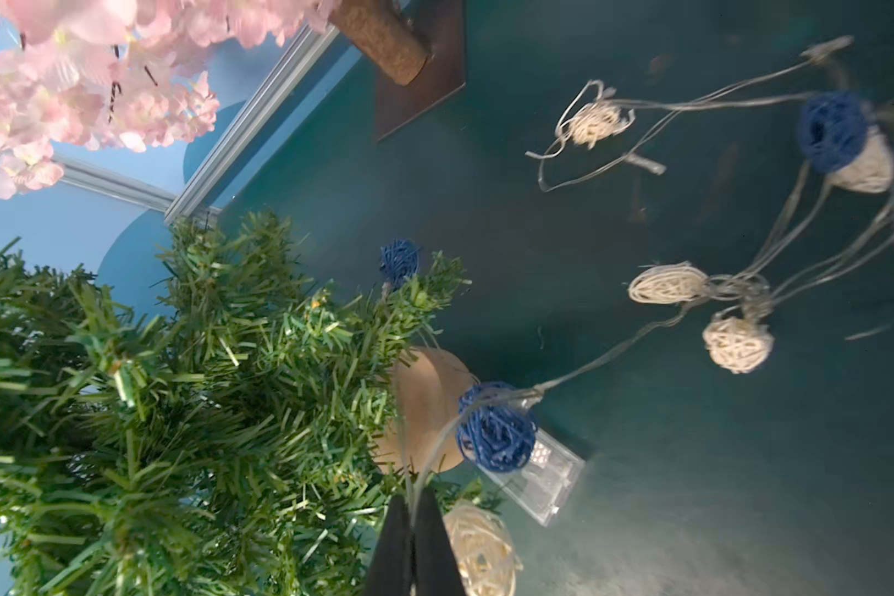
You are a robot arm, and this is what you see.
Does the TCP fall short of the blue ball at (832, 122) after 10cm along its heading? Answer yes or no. Yes
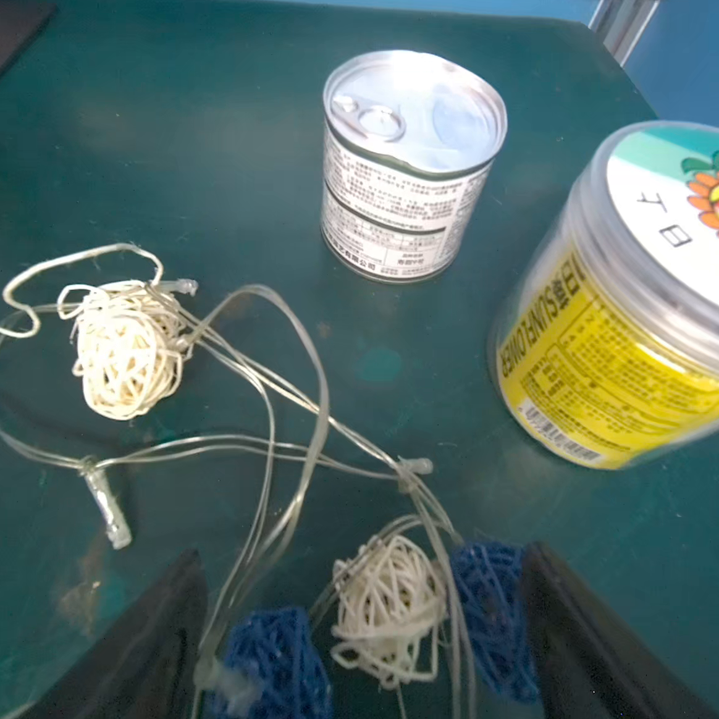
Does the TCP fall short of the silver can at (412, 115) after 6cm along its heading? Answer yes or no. Yes
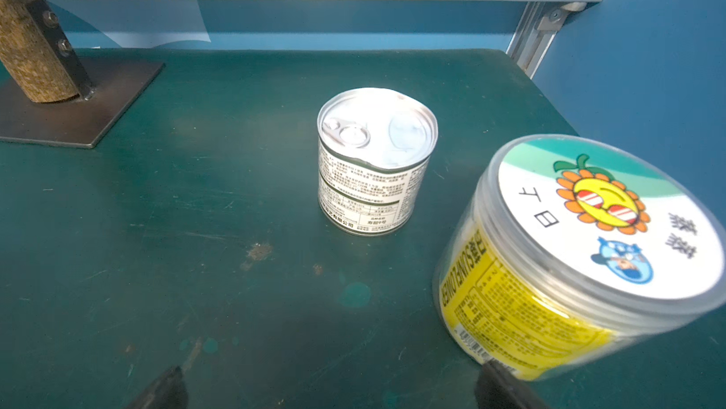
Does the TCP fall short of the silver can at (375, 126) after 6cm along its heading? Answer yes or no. Yes
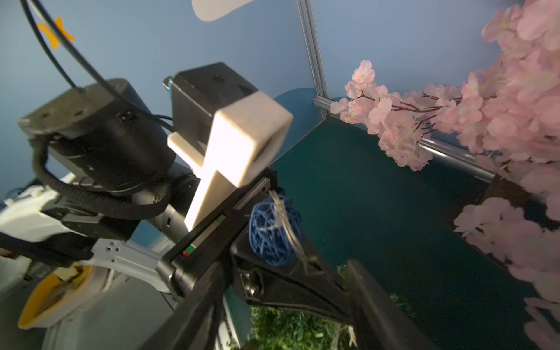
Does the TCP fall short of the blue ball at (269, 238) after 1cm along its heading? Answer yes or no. Yes
